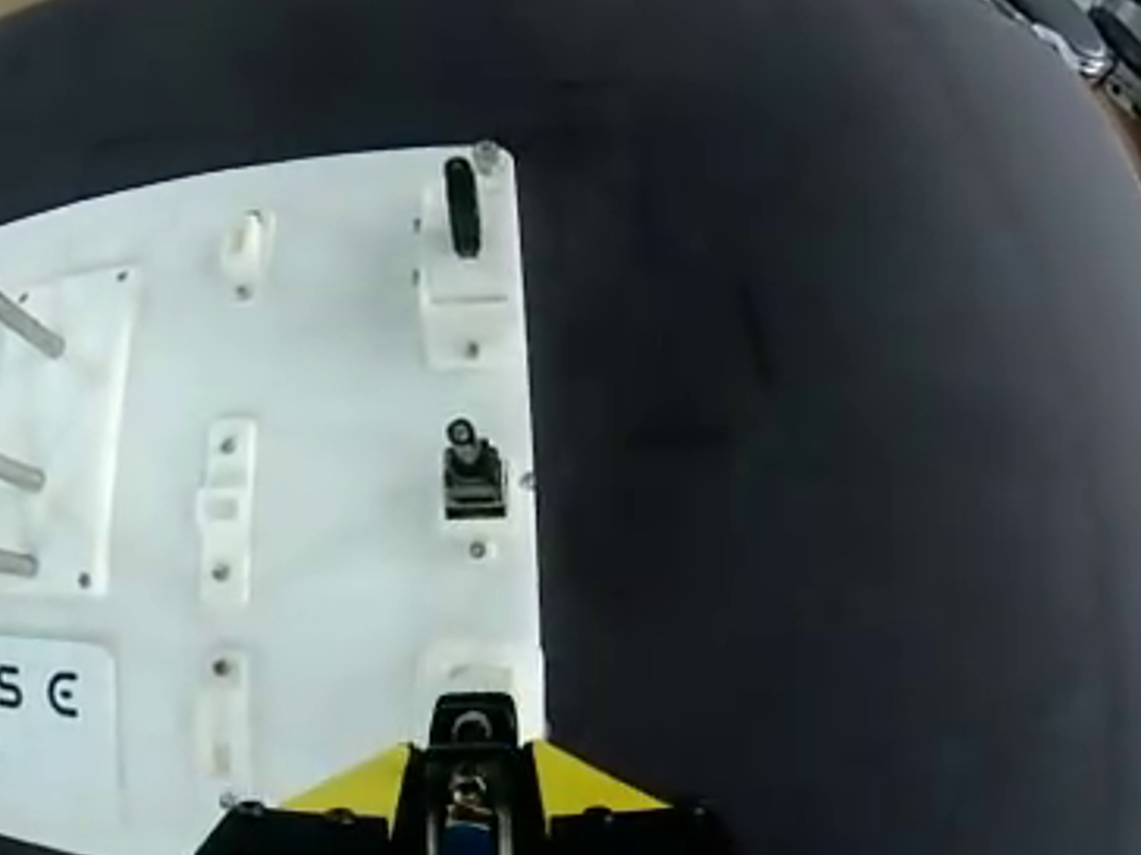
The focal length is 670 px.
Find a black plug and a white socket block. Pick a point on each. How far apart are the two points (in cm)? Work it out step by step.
Black plug: pixel (478, 474), depth: about 17.5 cm
White socket block: pixel (478, 665), depth: about 18.8 cm
Gap across the image: about 5.4 cm
Depth gap = 18.8 - 17.5 = 1.3 cm
Distance = sqrt(gap across the image^2 + depth gap^2) = sqrt(5.4^2 + 1.3^2) = 5.6 cm
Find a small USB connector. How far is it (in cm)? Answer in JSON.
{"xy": [465, 850], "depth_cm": 8.6}
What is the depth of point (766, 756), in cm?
19.1
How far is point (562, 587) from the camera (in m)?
0.200
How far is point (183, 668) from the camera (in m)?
0.186
